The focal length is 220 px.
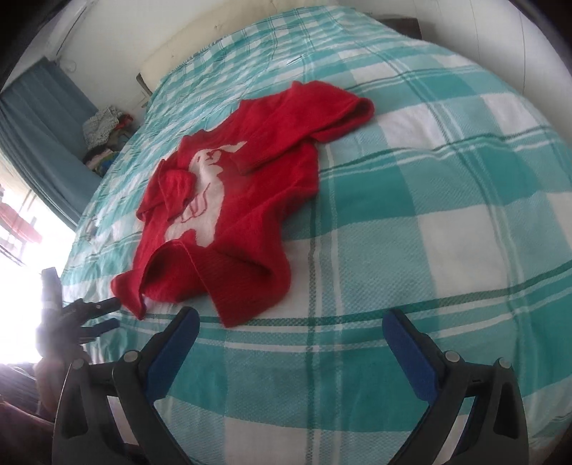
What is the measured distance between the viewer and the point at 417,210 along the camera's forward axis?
0.162m

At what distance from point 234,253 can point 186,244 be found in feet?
0.172

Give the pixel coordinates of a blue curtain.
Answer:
[46,150]

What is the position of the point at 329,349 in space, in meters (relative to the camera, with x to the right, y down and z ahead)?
(0.029, 0.074, 0.144)

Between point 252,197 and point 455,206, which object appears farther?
point 252,197

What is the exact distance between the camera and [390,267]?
150 mm

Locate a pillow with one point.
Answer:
(200,43)

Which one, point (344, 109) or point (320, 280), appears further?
point (344, 109)

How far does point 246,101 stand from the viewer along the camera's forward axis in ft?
1.176

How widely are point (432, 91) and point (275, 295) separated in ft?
1.091

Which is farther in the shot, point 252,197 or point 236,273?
point 252,197

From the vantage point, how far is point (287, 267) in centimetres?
17.4

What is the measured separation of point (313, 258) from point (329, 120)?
0.180 m

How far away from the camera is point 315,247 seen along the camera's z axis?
187mm

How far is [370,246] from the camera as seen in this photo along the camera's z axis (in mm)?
165

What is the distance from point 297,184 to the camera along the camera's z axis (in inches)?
8.76

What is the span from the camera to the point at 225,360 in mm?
171

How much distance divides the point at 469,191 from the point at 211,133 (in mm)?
463

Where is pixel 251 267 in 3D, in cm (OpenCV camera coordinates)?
(-3.2, 1.8, 18.7)
